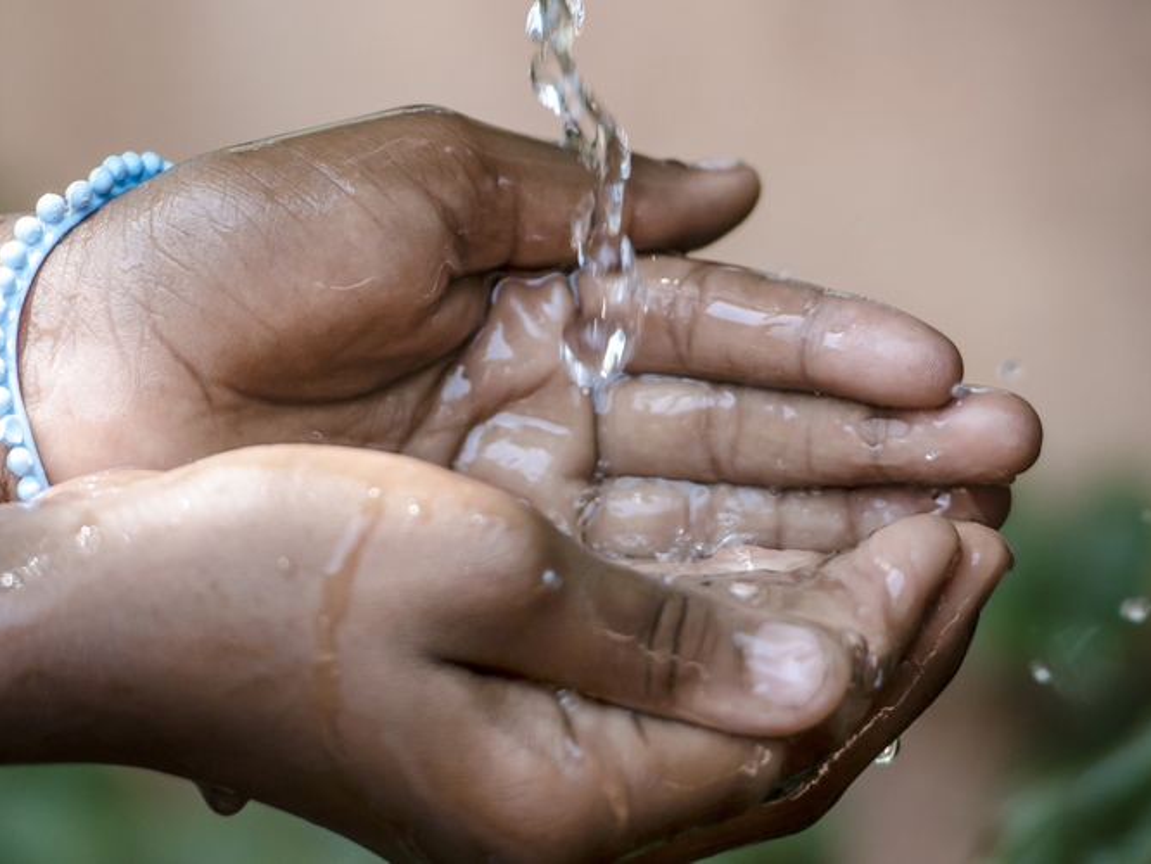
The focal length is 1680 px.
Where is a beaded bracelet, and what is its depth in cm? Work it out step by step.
Pixel: (16, 299)
Edge pixels: (16, 493), (109, 158)
Apparent size = √((109 - 16)² + (493 - 158)²) = 348 px
Actual size ≈ 5.2 cm
Depth = focal length · actual size / apparent size = 1680 · 5.2 / 348 = 25.1 cm
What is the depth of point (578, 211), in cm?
25.9
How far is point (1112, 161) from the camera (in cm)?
36.1
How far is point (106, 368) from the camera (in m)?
0.245
